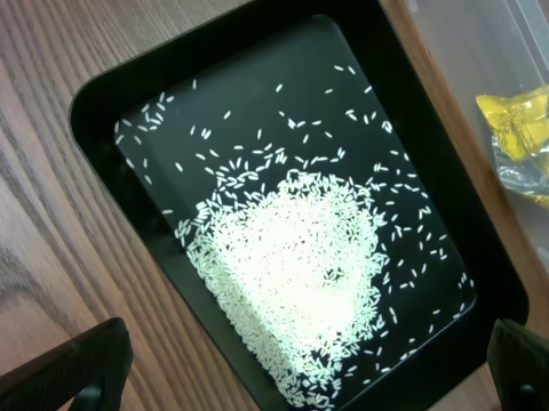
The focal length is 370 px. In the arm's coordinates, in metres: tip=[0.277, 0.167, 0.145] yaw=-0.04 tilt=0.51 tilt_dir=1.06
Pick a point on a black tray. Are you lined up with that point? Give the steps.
Black tray: at (196, 53)
Going straight down, the gripper lands at: (253, 255)
Error right in the picture: about -0.037 m
Error up in the picture: about 0.121 m
Picture right, in the arm's axes = (cos(yaw), sin(yaw)) = (cos(-0.04), sin(-0.04)) = (0.999, -0.040)
Picture up, in the arm's axes = (-sin(yaw), cos(yaw)) = (0.040, 0.999)
Move = error right * picture right + error up * picture up = -0.037 * (0.999, -0.040) + 0.121 * (0.040, 0.999) = (-0.032, 0.122) m
New position = tip + move = (0.277, 0.167) + (-0.032, 0.122) = (0.245, 0.289) m
Distance to move = sqrt((-0.032)^2 + 0.122^2) = 0.126 m
Lined up (within 0.02 m)? 0.126 >= 0.02, so no
